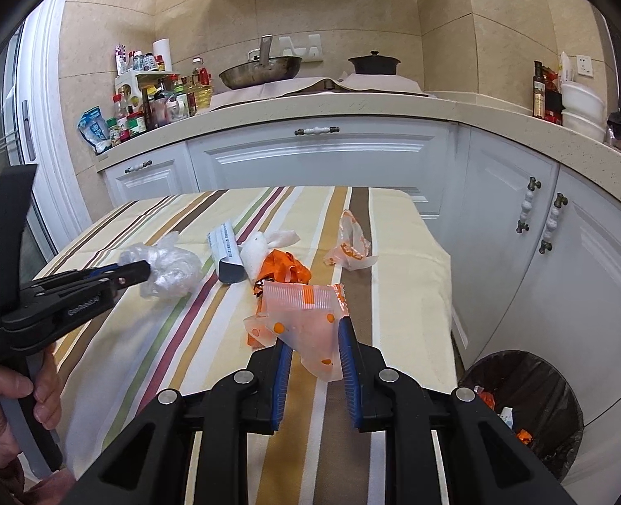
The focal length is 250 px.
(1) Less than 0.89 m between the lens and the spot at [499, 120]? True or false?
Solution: true
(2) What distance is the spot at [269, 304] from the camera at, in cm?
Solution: 12.7 cm, roughly.
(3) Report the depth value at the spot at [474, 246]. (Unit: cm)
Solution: 59.4 cm, roughly.
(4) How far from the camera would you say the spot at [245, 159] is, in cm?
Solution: The camera is 68.0 cm from the spot at [245, 159].
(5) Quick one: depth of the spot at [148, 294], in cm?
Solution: That's 19.9 cm.
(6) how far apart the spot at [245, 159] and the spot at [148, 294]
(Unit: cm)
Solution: 57.0 cm or so.
